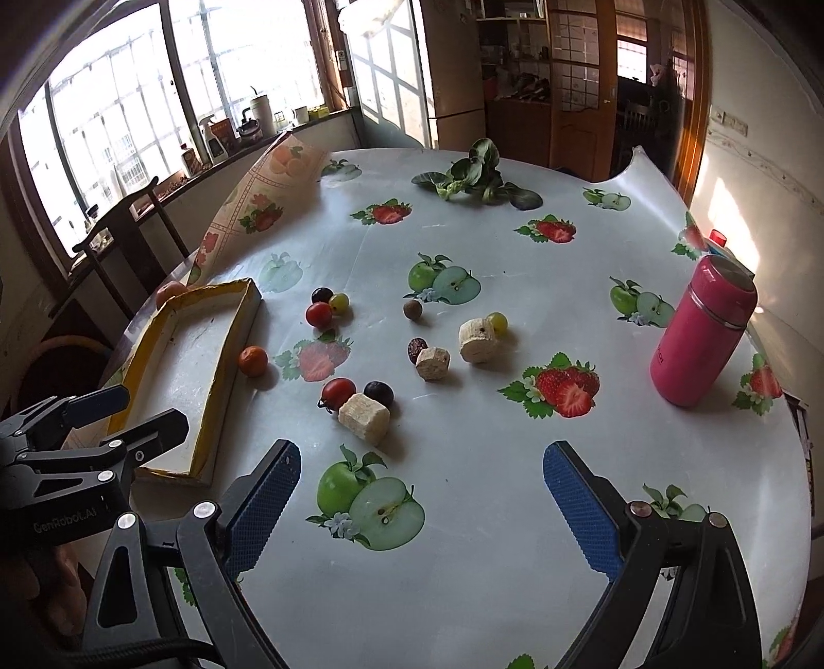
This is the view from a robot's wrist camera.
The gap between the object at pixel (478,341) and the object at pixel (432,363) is 0.011 metres.
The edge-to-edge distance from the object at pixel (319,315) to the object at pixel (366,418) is 0.129 metres.
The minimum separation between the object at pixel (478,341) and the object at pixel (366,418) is 0.085 metres.
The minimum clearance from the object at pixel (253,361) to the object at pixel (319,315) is 0.063 metres.
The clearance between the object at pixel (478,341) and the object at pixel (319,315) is 0.157 metres.
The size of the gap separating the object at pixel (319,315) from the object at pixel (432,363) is 0.132 metres.
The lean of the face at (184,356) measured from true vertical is 86 deg.
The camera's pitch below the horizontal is 44 deg.
